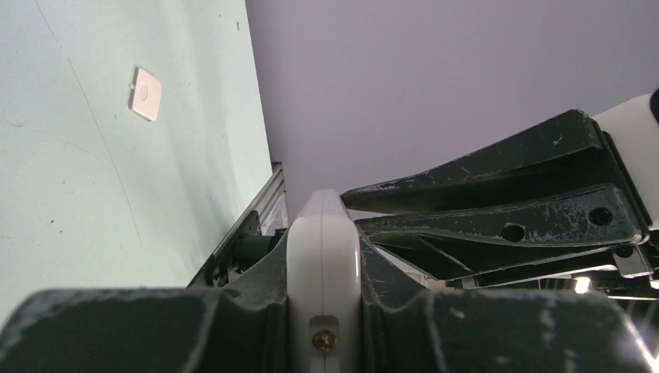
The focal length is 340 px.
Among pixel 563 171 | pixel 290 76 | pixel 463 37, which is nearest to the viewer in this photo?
pixel 563 171

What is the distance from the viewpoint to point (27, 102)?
9.50 inches

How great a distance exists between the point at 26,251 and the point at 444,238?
287mm

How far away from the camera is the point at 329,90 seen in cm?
73.5

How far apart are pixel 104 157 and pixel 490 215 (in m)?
0.33

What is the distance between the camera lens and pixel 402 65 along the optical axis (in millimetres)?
695

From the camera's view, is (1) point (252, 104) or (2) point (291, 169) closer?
(1) point (252, 104)

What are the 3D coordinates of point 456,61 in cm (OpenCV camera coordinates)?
(25.3, -25.6, 67.7)

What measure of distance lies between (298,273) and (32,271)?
0.909ft

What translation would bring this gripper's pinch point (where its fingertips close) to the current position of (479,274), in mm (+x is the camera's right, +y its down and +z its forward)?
(82, 29, 33)

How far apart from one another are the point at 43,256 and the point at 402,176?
0.67 meters

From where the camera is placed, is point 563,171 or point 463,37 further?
point 463,37

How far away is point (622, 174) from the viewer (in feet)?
0.47

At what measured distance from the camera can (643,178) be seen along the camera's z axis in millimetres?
144

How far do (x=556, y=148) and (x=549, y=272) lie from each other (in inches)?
2.57

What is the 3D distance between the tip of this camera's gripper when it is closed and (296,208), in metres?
0.74

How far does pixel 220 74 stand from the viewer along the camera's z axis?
1.744ft

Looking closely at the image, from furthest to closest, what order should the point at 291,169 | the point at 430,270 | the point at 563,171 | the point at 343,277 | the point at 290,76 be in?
the point at 291,169 > the point at 290,76 > the point at 430,270 > the point at 563,171 > the point at 343,277

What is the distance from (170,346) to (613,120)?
7.66 inches

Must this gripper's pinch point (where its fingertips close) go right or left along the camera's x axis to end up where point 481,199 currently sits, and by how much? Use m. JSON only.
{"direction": "right", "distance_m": 0.079}

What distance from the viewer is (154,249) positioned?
375mm

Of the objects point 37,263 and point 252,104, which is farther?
point 252,104

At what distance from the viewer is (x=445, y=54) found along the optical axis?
67.5 cm

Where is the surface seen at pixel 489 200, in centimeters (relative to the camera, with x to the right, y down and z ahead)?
(8.2, 0.7, 17.3)

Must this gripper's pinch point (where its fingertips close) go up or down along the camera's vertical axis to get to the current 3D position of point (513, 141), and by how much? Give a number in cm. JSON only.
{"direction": "up", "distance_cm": 4.1}

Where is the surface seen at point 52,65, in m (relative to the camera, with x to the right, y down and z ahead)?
(-0.220, -0.095, 0.260)

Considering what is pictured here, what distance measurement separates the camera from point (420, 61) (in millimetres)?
687
